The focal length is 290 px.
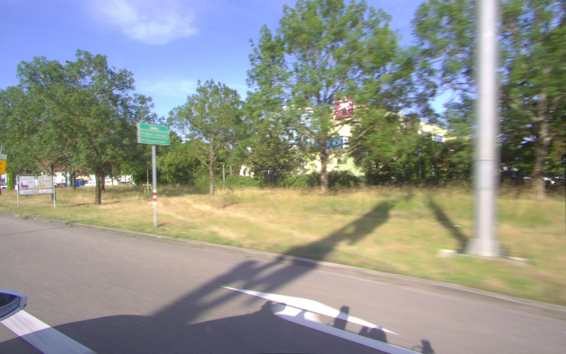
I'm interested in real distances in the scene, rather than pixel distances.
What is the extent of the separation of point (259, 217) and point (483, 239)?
756cm

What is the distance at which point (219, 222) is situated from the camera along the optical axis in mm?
10626

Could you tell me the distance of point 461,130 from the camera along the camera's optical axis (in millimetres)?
9838

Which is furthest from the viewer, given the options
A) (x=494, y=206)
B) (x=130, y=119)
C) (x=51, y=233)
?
(x=130, y=119)

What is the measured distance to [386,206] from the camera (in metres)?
11.3

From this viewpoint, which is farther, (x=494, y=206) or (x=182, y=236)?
(x=182, y=236)

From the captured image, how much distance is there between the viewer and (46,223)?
37.8ft

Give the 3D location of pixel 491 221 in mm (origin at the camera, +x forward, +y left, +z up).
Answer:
(5411, -3892, -697)

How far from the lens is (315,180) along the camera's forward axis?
30.2 metres

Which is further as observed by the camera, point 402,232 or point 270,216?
point 270,216

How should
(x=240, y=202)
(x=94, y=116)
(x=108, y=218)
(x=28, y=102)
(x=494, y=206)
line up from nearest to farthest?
(x=494, y=206)
(x=108, y=218)
(x=240, y=202)
(x=28, y=102)
(x=94, y=116)

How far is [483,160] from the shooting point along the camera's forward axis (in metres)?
5.49

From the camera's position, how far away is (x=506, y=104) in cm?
1384

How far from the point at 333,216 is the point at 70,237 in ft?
27.0

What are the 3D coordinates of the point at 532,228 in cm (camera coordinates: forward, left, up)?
(761, -656, -116)

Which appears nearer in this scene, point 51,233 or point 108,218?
point 51,233

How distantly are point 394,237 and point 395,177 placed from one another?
19.5 metres

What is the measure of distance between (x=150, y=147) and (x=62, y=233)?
10.4m

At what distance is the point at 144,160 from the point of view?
33108mm

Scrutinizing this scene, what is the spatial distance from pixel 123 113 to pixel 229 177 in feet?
67.5

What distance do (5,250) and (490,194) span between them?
10.6 metres

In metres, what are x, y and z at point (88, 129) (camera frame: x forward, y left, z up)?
(17.69, 11.89, 3.12)

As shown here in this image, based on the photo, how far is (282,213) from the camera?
11.8m
